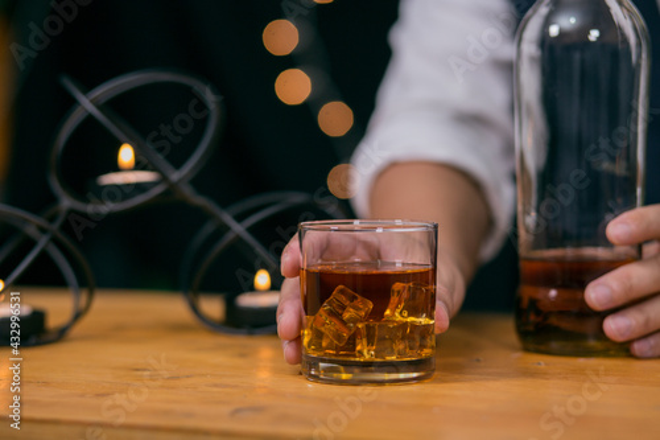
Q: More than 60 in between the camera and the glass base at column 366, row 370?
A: no
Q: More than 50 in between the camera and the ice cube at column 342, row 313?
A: no
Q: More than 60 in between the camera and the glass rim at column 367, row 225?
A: no
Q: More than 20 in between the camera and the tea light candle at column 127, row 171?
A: yes
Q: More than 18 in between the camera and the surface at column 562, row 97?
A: yes
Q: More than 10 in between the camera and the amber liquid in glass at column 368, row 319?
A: yes
